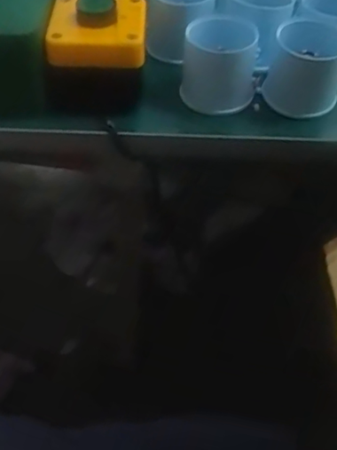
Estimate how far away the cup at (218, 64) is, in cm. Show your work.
Opposite edges: (218, 14), (218, 115)
Physical size ≈ 7.4 cm
Size in the image = 115 - 14 = 101 px
Focal length ≈ 620 px
Depth = focal length · physical size / size in the image = 620 · 7.4 / 101 = 45.4 cm
